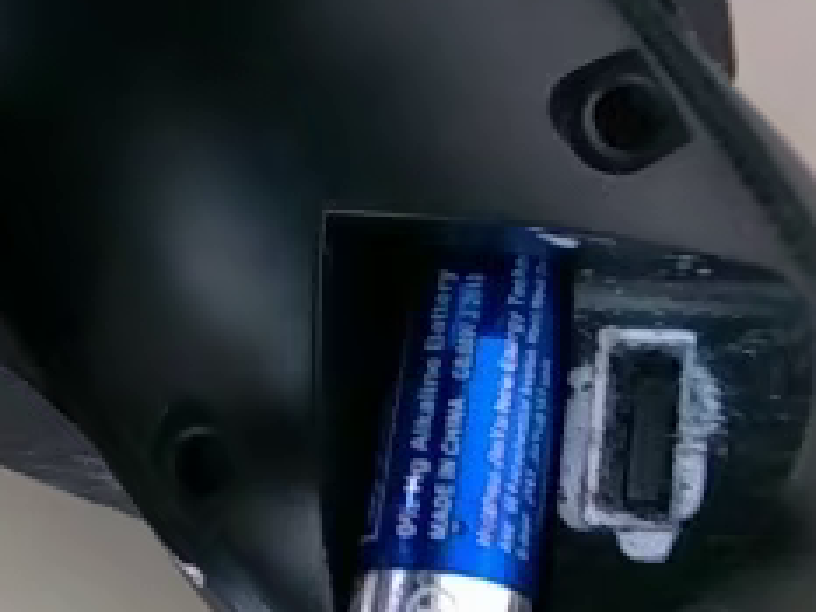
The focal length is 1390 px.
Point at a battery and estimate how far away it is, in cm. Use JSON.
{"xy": [464, 480], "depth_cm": 11.6}
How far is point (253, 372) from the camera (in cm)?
12.2
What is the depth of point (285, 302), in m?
0.12
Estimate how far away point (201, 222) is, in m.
0.12
